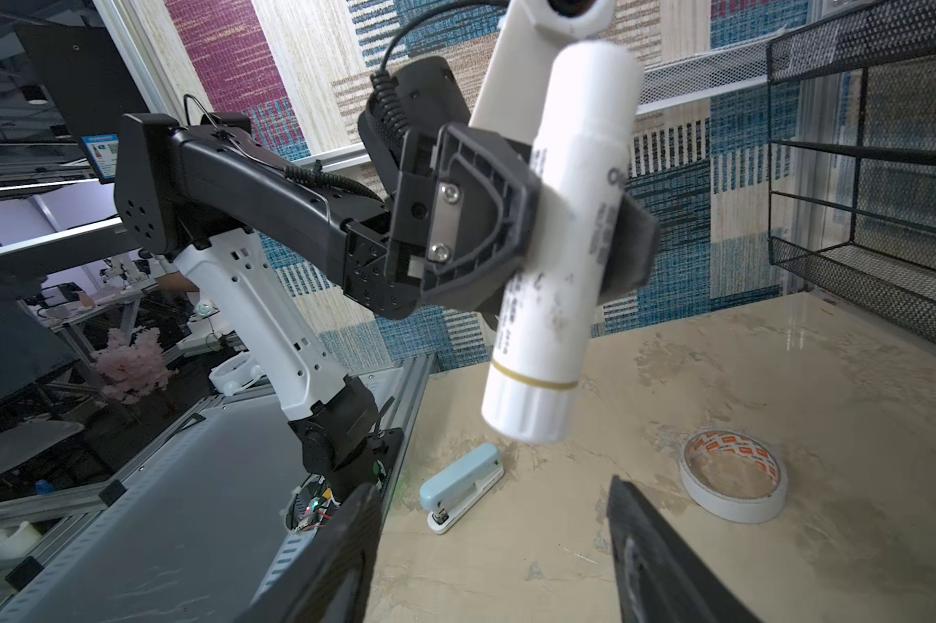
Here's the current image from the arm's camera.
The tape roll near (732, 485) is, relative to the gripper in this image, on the right.
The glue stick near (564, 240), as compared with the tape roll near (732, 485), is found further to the left in the image.
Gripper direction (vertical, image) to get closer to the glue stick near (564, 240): up.
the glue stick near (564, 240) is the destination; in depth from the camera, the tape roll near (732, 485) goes closer
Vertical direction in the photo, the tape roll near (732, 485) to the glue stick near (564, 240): up.
